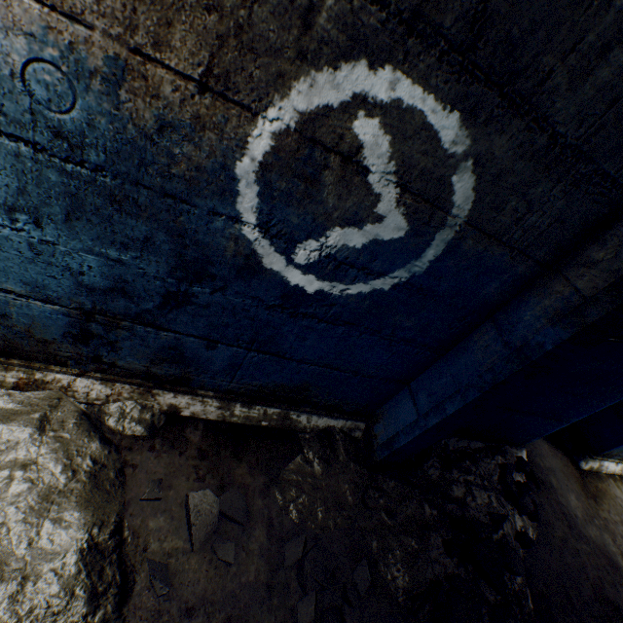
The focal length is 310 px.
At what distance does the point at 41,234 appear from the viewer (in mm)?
1045

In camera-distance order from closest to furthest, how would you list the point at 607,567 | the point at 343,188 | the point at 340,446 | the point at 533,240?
the point at 343,188 → the point at 533,240 → the point at 340,446 → the point at 607,567

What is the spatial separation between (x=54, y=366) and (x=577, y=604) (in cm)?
363

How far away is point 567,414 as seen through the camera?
246 cm

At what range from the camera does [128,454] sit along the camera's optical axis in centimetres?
156

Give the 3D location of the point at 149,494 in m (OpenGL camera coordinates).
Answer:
(-0.76, -0.86, -1.45)

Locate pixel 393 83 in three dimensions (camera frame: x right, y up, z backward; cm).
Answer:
(22, 61, -83)

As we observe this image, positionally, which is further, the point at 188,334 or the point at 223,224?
the point at 188,334

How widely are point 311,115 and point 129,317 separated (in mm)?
1080

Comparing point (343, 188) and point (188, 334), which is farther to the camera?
point (188, 334)

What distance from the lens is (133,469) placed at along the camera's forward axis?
1.53 m

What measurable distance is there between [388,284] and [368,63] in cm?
77

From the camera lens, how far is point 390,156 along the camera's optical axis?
3.17 feet

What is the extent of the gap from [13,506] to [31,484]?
81 millimetres

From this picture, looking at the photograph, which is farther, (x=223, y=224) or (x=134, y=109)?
(x=223, y=224)

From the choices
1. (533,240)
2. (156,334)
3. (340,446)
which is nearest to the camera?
(533,240)

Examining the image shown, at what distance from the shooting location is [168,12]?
2.31 ft

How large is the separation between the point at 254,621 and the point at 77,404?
130 centimetres

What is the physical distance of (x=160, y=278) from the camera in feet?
3.99

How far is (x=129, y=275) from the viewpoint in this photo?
1192 mm

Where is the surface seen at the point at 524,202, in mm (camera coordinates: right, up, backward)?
(764, 390, -1119)

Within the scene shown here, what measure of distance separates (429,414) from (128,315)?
61.8 inches

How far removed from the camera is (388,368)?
179cm
